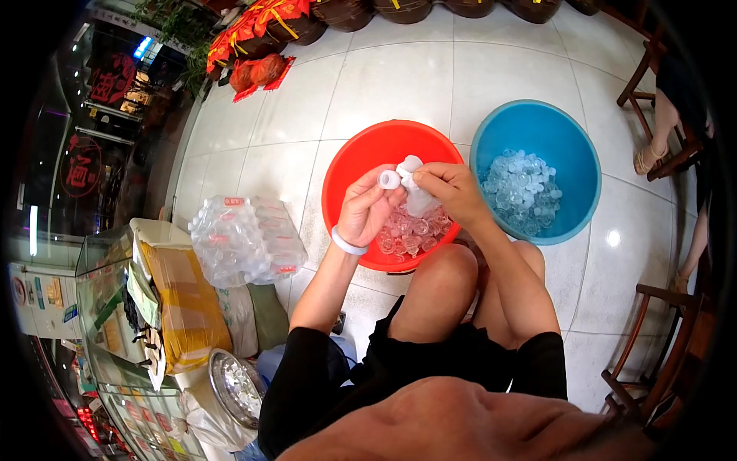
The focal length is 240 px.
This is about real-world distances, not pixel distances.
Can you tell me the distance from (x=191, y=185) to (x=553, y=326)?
7.233ft

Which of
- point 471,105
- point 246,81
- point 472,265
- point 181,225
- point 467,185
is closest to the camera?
point 467,185

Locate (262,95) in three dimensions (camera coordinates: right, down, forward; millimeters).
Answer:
(-679, -878, 1238)

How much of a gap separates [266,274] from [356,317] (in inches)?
15.51

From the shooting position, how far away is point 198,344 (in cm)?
56.4

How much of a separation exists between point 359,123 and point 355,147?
0.475 meters

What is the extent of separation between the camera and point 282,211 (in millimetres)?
1038

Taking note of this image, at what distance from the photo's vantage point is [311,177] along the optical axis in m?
1.029

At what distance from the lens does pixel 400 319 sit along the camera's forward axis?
0.421m

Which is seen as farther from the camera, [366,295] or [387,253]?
[366,295]

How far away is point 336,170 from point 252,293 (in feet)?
2.251

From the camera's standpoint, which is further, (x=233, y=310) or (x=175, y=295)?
(x=233, y=310)

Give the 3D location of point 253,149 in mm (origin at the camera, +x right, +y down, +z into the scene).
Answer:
(-661, -474, 1205)

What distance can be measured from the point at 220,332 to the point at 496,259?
0.857 meters

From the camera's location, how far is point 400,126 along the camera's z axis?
52.5 cm

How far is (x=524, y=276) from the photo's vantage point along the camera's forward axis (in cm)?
25.7

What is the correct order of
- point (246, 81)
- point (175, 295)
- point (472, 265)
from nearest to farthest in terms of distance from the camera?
1. point (472, 265)
2. point (175, 295)
3. point (246, 81)

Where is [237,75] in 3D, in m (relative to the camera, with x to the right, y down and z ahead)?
(-0.911, -1.092, 1.201)

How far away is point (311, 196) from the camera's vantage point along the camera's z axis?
1.009m

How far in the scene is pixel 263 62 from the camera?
1115 mm

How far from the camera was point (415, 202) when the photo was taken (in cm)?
31.5

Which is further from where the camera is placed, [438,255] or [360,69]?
[360,69]

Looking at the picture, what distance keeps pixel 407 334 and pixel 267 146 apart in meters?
1.191
